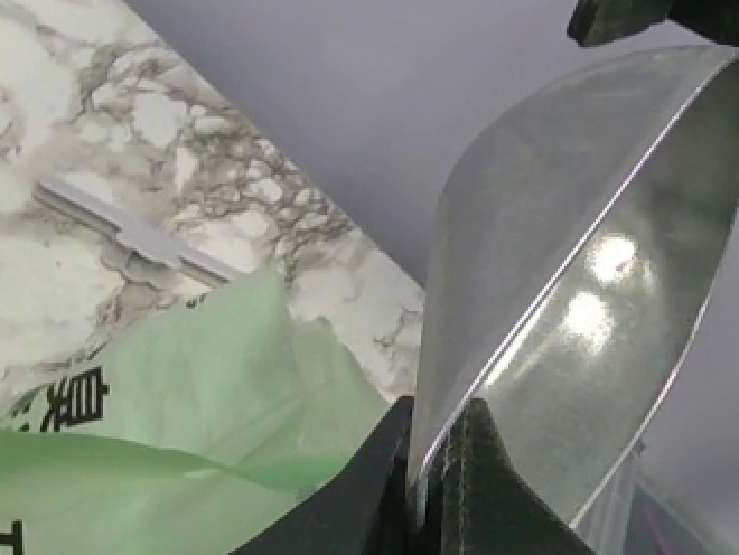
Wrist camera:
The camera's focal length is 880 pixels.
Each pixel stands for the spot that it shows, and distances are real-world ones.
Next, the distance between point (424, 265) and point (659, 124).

68.0 centimeters

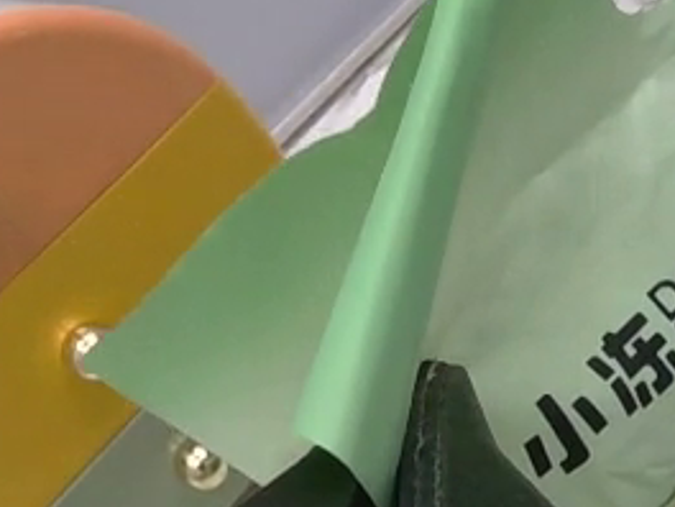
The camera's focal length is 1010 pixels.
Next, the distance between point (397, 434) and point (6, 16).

28.6 centimeters

